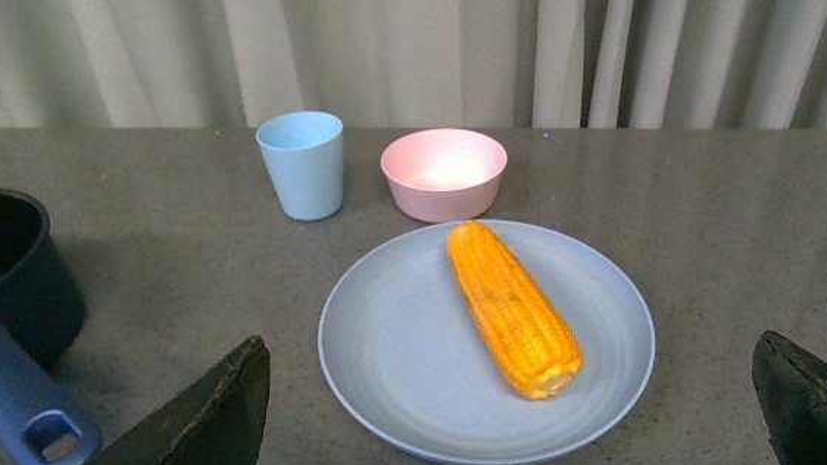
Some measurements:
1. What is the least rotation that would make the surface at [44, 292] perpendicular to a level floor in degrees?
3 degrees.
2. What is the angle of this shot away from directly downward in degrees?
55 degrees.
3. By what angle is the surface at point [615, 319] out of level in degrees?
30 degrees.
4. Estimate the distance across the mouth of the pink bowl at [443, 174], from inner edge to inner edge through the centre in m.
0.113 metres.
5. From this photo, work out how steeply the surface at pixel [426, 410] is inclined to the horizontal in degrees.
1 degree.
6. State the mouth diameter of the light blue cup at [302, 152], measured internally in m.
0.071 metres.
